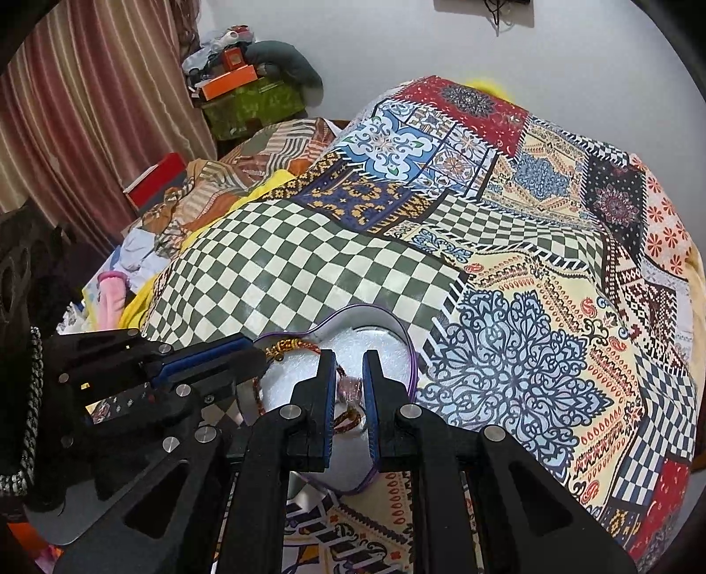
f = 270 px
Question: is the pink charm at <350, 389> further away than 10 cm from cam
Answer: yes

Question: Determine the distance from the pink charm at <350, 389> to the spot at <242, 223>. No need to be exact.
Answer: 18 cm

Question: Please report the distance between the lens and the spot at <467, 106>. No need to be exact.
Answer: 39 cm

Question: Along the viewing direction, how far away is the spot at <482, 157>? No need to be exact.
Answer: 35 cm

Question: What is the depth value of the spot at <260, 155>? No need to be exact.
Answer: 83 cm

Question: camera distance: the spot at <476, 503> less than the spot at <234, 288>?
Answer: yes

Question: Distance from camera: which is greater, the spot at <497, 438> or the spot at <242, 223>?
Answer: the spot at <242, 223>

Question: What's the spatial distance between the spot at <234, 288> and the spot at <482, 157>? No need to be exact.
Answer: 39 cm

